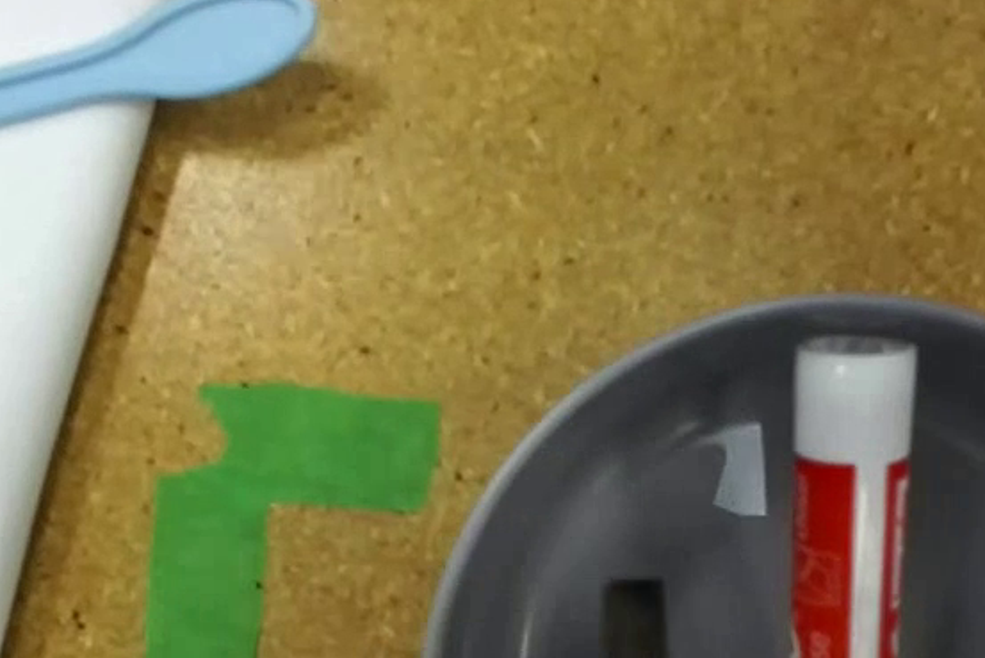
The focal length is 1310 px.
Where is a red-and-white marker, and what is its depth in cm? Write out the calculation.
Location: (850, 621)
Edges: (791, 617), (898, 623)
Apparent size = sqrt((898 - 791)^2 + (623 - 617)^2) = 107 px
Physical size: about 1.6 cm
Depth = focal length * physical size / apparent size = 1310 * 1.6 / 107 = 19.6 cm
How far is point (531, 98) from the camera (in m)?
0.246
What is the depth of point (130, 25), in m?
0.236
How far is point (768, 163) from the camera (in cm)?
24.4
